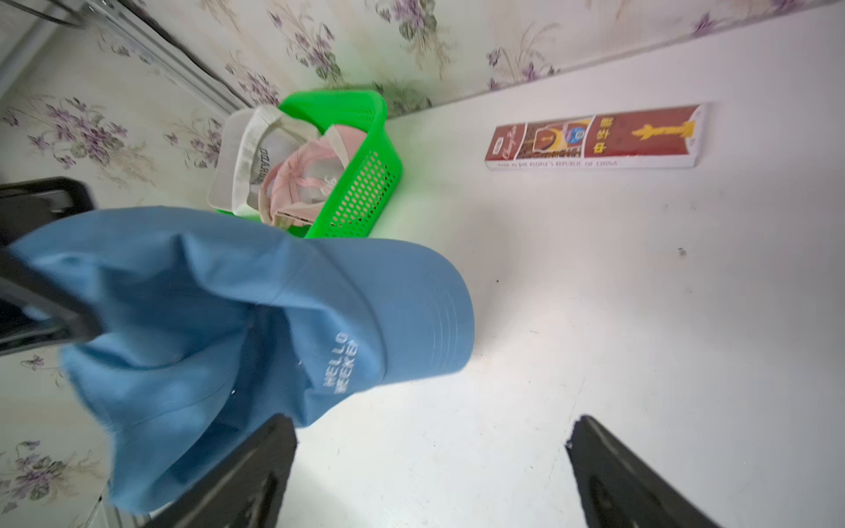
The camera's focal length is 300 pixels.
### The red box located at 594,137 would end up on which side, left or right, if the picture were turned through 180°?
Left.

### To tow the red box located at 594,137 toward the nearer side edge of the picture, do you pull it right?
Yes.

